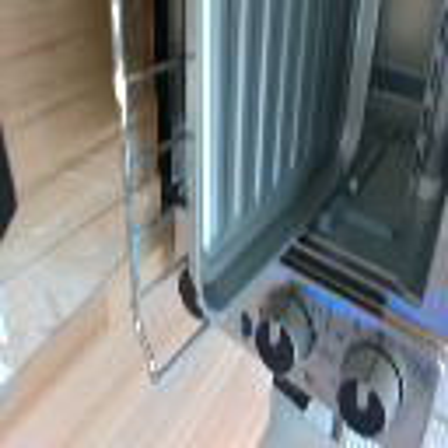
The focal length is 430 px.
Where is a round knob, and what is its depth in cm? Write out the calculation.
Position in the image: (285, 334)
Edge pixels: (260, 332), (309, 332)
Size in the image = 309 - 260 = 49 px
Physical size: about 3.1 cm
Depth = focal length * physical size / size in the image = 430 * 3.1 / 49 = 27.2 cm
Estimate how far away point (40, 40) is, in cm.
23.1
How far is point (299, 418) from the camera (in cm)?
77.4
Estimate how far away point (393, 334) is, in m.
0.258
